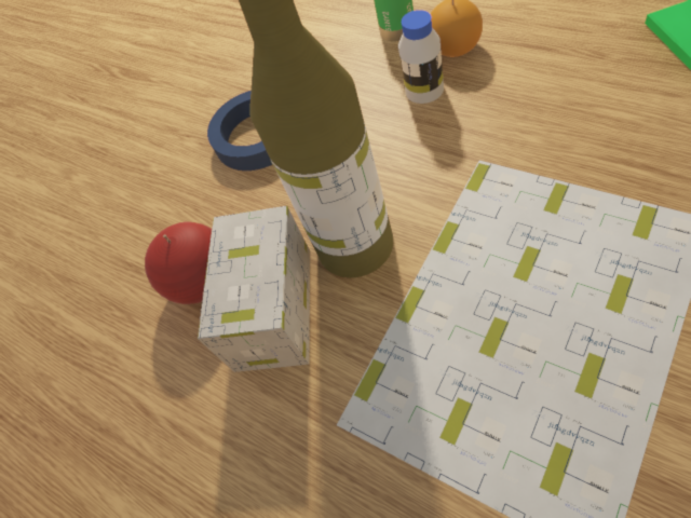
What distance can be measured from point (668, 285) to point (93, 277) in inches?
21.69

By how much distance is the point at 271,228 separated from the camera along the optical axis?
1.520ft

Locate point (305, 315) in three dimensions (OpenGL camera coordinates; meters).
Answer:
(-0.036, -0.050, -0.481)

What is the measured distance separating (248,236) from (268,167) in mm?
168

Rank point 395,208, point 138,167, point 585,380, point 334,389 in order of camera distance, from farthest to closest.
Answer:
point 138,167 → point 395,208 → point 334,389 → point 585,380

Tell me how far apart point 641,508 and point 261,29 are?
0.394 metres

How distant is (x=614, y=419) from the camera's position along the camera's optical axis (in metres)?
0.397

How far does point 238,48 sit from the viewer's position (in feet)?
2.438

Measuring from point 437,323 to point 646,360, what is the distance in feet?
0.528

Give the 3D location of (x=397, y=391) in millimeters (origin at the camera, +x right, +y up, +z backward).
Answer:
(43, -108, -443)

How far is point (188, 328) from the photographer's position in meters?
0.519

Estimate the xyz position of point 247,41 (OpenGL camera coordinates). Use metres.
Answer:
(-0.135, 0.300, -0.746)

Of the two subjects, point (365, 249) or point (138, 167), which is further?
point (138, 167)

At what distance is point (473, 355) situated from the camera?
1.460 ft

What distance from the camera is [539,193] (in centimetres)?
51.4

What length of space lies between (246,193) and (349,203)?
0.210 meters

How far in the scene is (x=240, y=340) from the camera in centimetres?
42.6

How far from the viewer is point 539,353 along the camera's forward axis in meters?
0.434

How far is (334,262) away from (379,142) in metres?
0.172

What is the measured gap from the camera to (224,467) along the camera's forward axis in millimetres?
441

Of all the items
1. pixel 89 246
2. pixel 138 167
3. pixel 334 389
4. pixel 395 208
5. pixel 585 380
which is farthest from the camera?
pixel 138 167

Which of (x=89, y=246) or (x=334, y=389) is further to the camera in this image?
(x=89, y=246)

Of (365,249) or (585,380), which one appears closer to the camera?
(585,380)
